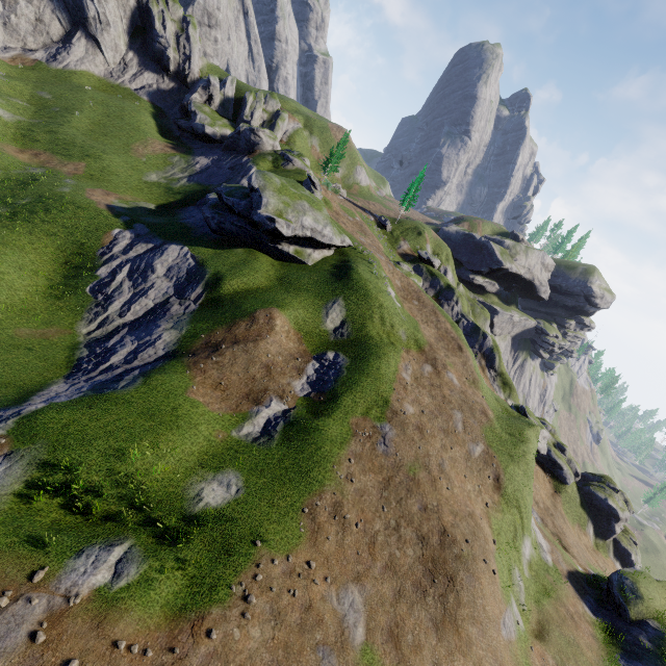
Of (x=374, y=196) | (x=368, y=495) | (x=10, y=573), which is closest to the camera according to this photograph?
(x=10, y=573)

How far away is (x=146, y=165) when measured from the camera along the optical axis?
47625 millimetres

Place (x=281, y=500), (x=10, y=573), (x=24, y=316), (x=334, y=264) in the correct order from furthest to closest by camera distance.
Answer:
(x=334, y=264)
(x=24, y=316)
(x=281, y=500)
(x=10, y=573)

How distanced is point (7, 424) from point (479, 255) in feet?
227

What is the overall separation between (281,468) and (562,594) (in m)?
22.9

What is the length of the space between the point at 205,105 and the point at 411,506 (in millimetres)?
66012

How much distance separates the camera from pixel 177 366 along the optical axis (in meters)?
22.7

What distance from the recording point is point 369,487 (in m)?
19.0

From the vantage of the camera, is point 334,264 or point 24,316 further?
point 334,264

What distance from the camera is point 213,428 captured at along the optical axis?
64.0 feet

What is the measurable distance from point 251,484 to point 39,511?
8536mm

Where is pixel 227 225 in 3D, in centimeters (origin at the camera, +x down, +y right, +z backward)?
(-1145, -1123, -3541)

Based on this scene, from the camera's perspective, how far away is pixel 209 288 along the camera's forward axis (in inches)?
1187

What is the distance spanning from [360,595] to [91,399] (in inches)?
669

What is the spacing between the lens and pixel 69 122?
46.0 meters

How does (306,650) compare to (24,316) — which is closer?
(306,650)

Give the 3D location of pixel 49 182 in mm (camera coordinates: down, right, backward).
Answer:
(-16143, -30443, -35750)

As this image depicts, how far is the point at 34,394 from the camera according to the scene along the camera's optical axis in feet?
62.9

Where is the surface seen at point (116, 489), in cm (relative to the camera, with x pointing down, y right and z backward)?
(712, -986, -1513)

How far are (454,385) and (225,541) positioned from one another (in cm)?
2283

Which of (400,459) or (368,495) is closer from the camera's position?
(368,495)

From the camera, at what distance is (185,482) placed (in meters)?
16.5

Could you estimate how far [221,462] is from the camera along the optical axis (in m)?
17.9
